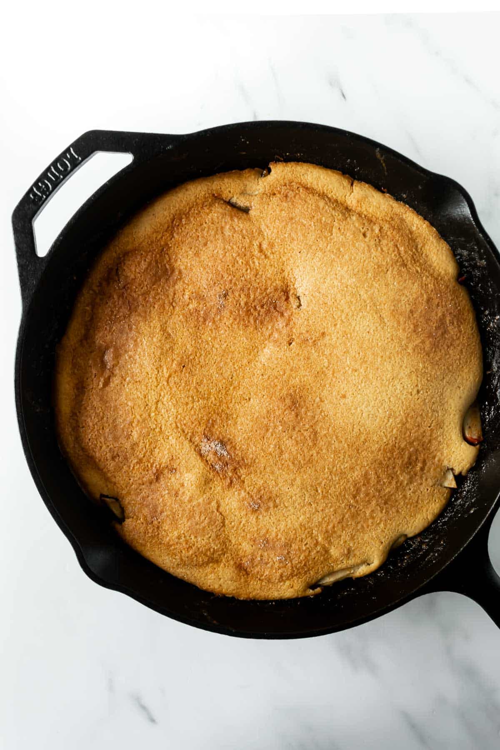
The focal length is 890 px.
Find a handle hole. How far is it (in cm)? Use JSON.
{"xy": [75, 196], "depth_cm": 58.2}
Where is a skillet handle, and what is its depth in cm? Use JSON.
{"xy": [58, 178], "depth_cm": 50.0}
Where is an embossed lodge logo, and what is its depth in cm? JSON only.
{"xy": [54, 176], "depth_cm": 50.0}
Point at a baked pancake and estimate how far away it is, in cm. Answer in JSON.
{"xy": [271, 378], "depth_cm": 52.8}
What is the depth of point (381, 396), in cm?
53.1
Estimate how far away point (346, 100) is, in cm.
58.4
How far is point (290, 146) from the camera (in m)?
0.531
